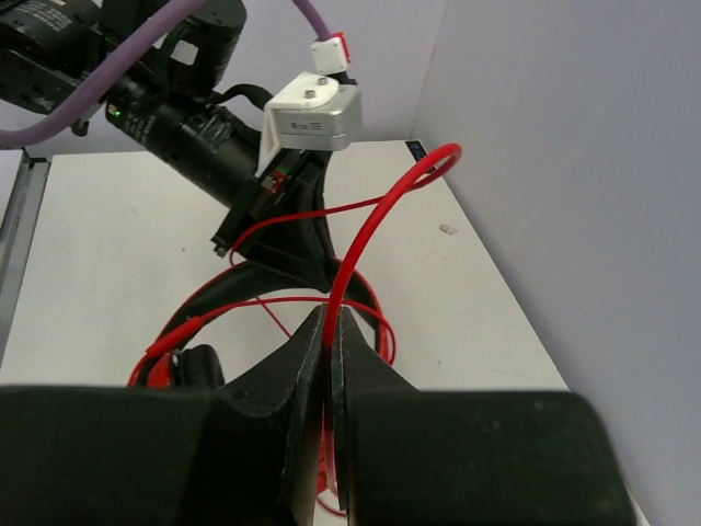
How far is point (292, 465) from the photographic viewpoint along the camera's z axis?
0.056 m

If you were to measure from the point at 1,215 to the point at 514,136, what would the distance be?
781mm

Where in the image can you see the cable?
(369, 224)

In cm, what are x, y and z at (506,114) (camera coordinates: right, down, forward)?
(24.0, -23.9, 65.8)

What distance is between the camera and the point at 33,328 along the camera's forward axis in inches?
21.00

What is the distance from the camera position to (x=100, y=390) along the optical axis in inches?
1.34

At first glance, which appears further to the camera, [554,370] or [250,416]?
[554,370]

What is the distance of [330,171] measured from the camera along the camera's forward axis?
814mm

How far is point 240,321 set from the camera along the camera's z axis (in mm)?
582

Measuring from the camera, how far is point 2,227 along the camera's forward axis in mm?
626

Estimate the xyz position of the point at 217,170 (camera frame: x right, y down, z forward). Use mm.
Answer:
(-90, -67, 288)

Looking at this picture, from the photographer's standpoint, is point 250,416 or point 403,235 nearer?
point 250,416

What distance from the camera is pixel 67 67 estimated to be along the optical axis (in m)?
0.253

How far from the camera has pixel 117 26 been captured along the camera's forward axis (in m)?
0.243

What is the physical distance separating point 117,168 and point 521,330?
72.0 cm

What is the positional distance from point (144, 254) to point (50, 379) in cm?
20.6

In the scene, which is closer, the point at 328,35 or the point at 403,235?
the point at 328,35

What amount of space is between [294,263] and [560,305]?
43.3 cm
